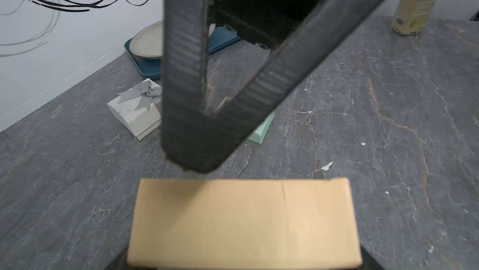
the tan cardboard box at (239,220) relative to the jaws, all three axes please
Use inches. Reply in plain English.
0.1 inches to the left, 0.9 inches up and 0.5 inches back in the gripper frame.
